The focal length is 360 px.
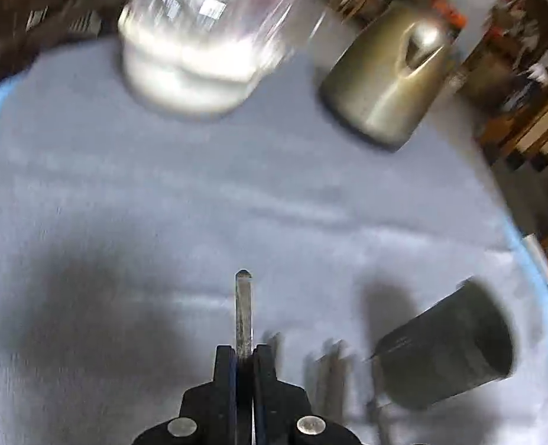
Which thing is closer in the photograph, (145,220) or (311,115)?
(145,220)

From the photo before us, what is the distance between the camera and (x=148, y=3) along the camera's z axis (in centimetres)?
28.8

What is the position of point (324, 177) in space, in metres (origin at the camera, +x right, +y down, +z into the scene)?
(0.057, -0.051, 0.407)

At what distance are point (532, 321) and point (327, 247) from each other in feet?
1.295

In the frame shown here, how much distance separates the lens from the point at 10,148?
0.256 metres

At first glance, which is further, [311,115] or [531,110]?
[531,110]

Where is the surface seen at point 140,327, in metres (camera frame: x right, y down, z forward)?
(-0.088, 0.068, 0.222)

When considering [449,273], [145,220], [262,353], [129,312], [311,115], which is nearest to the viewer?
[262,353]

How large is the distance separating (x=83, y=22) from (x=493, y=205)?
797 mm

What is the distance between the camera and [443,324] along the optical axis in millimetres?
218

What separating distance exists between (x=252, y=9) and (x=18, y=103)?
250mm

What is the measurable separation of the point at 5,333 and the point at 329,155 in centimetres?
38.7

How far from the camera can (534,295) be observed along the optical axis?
500mm

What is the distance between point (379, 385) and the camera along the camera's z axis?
0.875 ft

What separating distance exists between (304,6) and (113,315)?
13.383ft

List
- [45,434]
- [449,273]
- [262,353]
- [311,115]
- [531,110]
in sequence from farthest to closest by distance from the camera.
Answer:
[531,110] > [311,115] > [449,273] > [45,434] > [262,353]

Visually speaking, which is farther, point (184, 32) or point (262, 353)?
point (184, 32)

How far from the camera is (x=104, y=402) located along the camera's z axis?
18.1 cm

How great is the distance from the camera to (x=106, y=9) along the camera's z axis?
1.716 ft

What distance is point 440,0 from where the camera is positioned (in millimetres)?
3189

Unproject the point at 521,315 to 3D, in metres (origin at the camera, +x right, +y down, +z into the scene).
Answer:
(0.375, 0.125, 0.442)

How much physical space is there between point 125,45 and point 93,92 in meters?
0.065

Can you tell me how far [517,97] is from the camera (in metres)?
2.649
